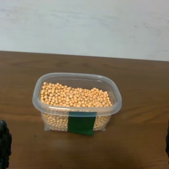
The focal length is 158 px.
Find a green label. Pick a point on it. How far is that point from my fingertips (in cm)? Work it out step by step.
Where the fingertips would meet: pixel (84, 138), depth ≈ 9.5 cm
Green label: pixel (80, 125), depth ≈ 27.9 cm
Ahead = object depth - fingertip depth = 27.9 - 9.5 = 18.4 cm
Right of the fingertips ≈ -0.8 cm
Down from the fingertips ≈ 4.3 cm
Distance = sqrt(ahead^2 + right^2 + down^2) = sqrt(18.4^2 + (-0.8)^2 + 4.3^2) = 18.9 cm
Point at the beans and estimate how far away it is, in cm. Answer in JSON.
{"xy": [75, 97], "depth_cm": 30.9}
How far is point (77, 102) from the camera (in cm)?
29.6
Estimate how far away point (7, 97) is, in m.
0.368
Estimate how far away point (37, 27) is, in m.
0.551
